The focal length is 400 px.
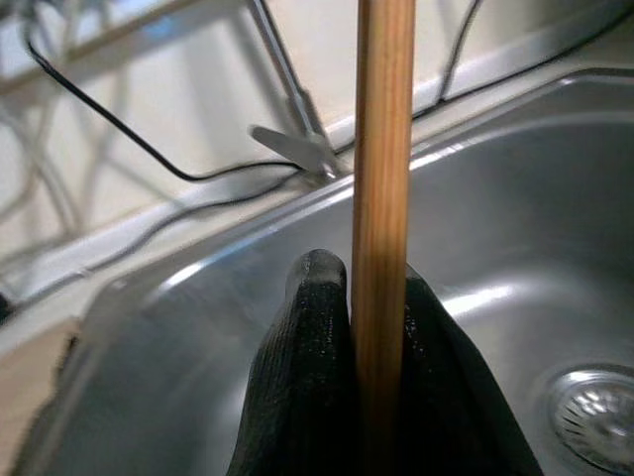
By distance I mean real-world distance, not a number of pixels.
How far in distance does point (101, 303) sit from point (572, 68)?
523 mm

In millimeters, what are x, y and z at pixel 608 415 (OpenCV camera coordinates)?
(235, 148, 312)

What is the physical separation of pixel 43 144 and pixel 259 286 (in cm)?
26.9

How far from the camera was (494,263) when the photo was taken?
423mm

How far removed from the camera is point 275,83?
426 millimetres

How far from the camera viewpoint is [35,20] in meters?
0.342

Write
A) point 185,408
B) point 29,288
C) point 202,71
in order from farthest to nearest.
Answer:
point 29,288 > point 202,71 > point 185,408

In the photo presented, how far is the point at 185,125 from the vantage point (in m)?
0.430

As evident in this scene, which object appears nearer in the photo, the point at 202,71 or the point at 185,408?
the point at 185,408

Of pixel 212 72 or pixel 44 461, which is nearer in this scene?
pixel 44 461

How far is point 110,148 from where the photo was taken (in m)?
0.428

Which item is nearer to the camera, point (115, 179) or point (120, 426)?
point (120, 426)

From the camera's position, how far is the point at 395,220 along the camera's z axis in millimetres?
61

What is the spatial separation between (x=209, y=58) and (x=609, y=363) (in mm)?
475

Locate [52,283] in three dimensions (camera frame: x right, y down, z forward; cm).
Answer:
(-30.6, 6.1, 45.7)

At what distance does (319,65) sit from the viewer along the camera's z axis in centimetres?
42.4

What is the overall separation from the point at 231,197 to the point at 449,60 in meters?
0.294

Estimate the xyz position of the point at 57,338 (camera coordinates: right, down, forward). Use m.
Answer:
(-0.215, 0.090, 0.327)

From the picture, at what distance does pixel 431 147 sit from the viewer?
38.4cm

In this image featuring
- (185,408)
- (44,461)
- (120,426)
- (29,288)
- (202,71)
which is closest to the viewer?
(44,461)

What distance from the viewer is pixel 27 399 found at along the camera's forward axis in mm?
273

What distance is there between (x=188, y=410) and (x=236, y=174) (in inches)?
9.95

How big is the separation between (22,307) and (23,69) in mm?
259
